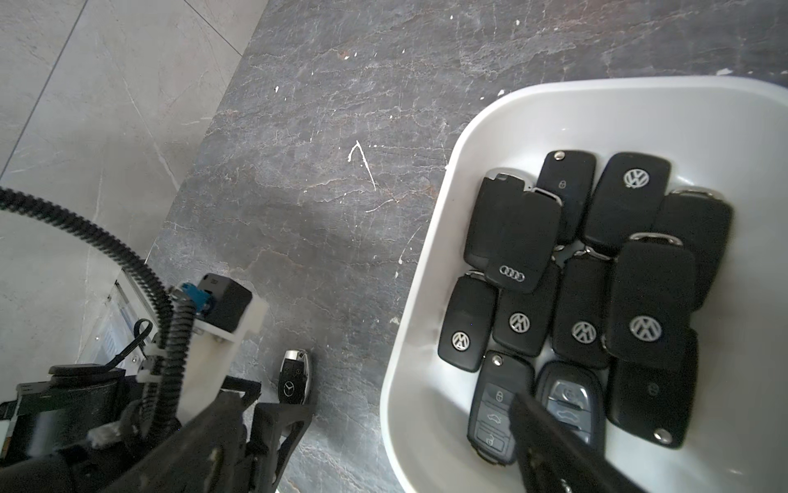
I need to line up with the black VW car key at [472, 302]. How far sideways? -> I'd say 2.7 in right.
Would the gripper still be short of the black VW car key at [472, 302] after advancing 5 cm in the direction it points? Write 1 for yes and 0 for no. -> 1
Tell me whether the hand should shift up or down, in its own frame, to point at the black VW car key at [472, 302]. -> Move down.
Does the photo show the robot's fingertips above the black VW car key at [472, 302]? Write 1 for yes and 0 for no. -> 0.
